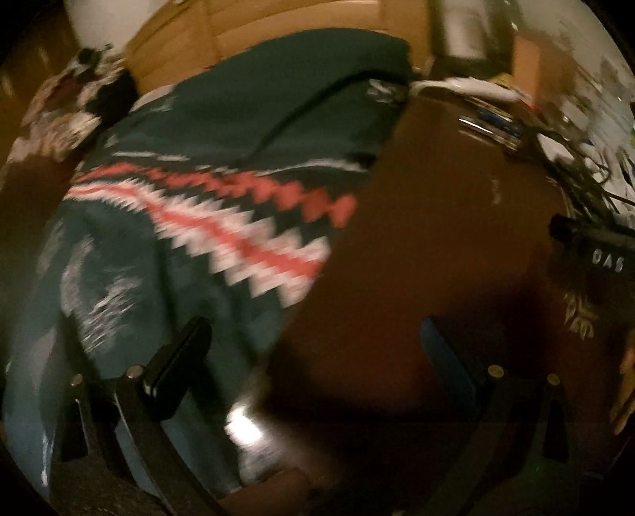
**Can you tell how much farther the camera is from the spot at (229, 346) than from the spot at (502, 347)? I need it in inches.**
3.6 in

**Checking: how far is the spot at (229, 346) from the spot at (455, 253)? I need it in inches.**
7.8 in

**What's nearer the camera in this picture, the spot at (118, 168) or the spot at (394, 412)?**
the spot at (394, 412)

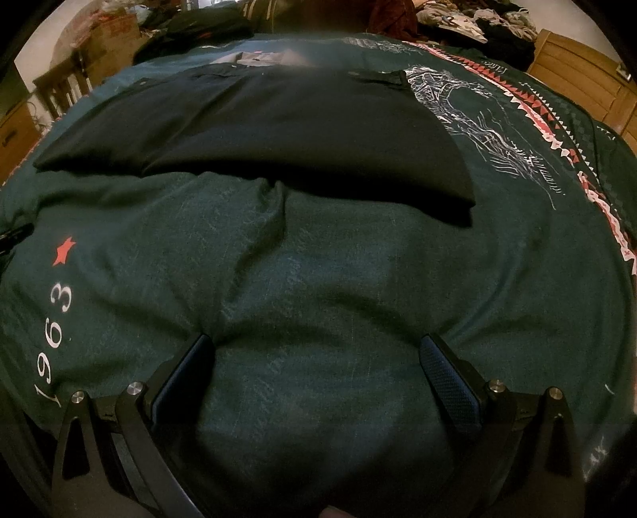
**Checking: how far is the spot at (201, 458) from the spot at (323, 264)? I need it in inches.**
4.1 in

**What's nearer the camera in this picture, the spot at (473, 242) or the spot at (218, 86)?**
the spot at (473, 242)

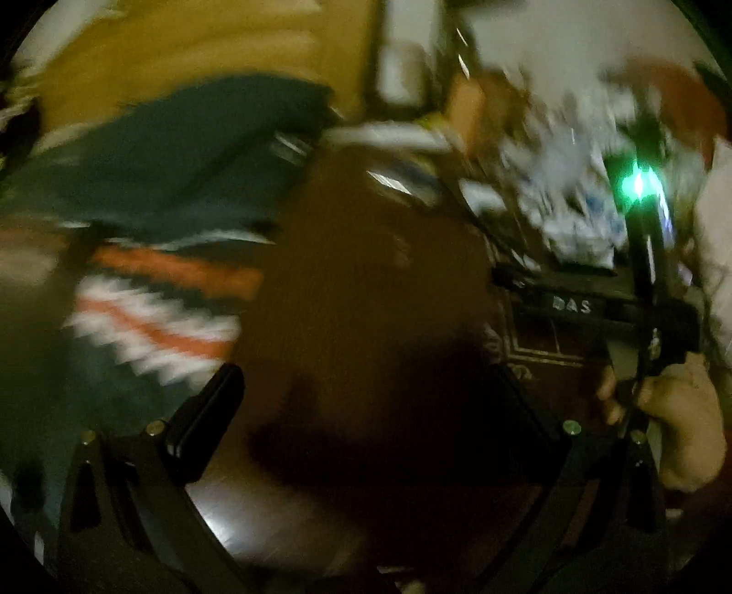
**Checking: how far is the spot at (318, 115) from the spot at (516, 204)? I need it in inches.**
12.2 in

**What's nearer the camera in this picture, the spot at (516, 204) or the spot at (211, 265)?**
the spot at (211, 265)

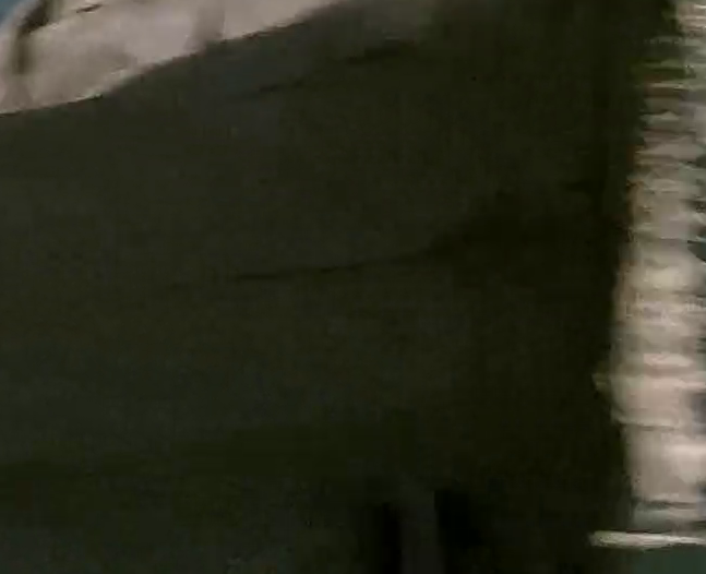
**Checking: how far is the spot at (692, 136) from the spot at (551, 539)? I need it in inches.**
3.4 in

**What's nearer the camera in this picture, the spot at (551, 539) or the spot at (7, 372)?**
the spot at (551, 539)

